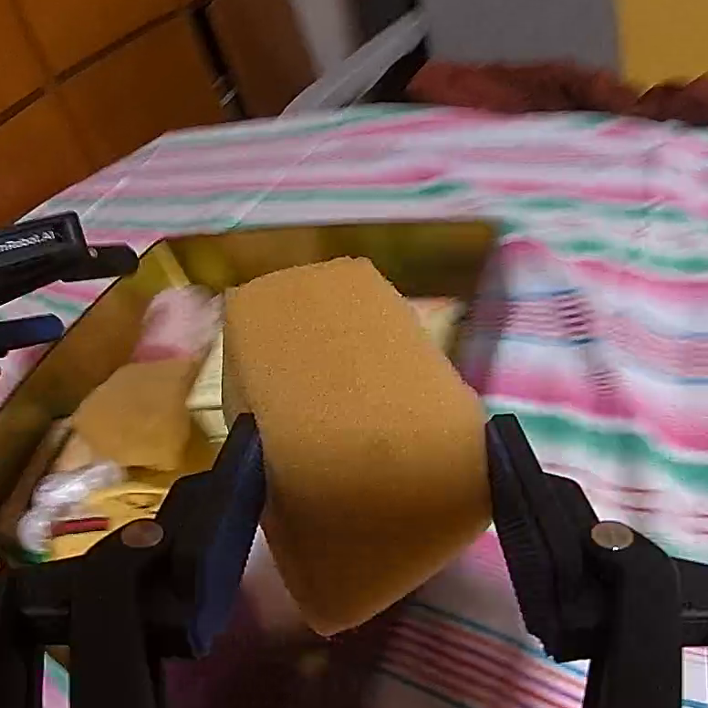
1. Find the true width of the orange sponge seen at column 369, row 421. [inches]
Approx. 1.8 in.
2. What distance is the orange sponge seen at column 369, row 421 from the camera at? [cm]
Approx. 10.8 cm.
